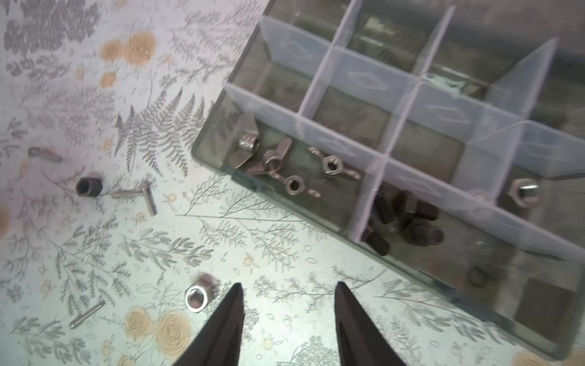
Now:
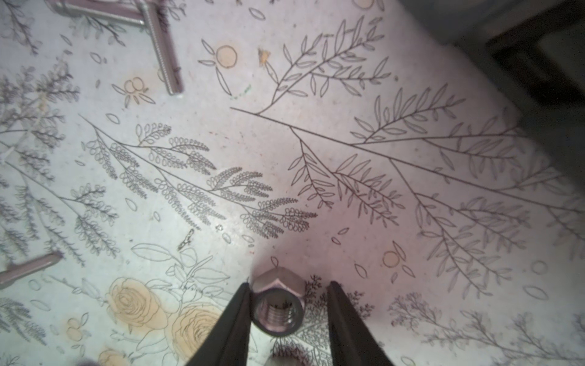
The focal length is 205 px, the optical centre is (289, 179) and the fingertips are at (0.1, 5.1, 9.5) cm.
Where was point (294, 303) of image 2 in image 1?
[203, 294]
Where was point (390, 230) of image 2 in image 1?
[244, 248]
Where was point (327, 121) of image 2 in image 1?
[210, 210]
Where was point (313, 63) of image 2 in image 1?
[201, 192]
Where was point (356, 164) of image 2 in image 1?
[224, 224]
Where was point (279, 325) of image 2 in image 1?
[198, 307]
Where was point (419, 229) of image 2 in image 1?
[255, 244]
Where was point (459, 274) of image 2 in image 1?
[277, 260]
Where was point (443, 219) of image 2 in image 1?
[263, 237]
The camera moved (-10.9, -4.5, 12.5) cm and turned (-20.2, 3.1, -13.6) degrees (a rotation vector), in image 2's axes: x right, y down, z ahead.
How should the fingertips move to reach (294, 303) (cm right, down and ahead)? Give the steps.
Same point in image 1: (203, 294)
Lens distortion: small
Without the rotation = (203, 294) rotated by (20.2, -3.1, 13.6) degrees = (185, 192)
Parallax in y = 192 - 303 = -111 px
Pixels from centre = 192 - 179 = 13 px
Depth = (focal length * move down - pixels from centre * move ahead) / parallax = (205 * (-4.5) - 13 * 12.5) / (-111) = (-922.5 - 162.5) / (-111) = -1085 / (-111) = 9.8 cm
Right of the camera: about 0.3 cm
Down from the camera: about 5.5 cm
Offset = (right, down, depth) - fingertips = (0.3, 5.5, 9.8) - (0.1, 5.1, 9.5) = (0.2, 0.4, 0.3) cm
Between the fingers? yes
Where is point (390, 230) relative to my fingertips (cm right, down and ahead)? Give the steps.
Same point in image 1: (244, 248)
Lens distortion: small
Without the rotation = (244, 248) rotated by (20.2, -3.1, 13.6) degrees = (228, 161)
Parallax in x = 228 - 390 = -162 px
Pixels from centre = 228 - 289 = -61 px
Depth = (focal length * move right - pixels from centre * move ahead) / parallax = (205 * (-10.9) - (-61) * 12.5) / (-162) = (-2234.5 - (-762.5)) / (-162) = -1472 / (-162) = 9.1 cm
Right of the camera: about 4.5 cm
Down from the camera: about 2.1 cm
Offset = (right, down, depth) - fingertips = (4.5, 2.1, 9.1) - (0.1, 5.1, 9.5) = (4.4, -3.0, -0.4) cm
Between the fingers? no
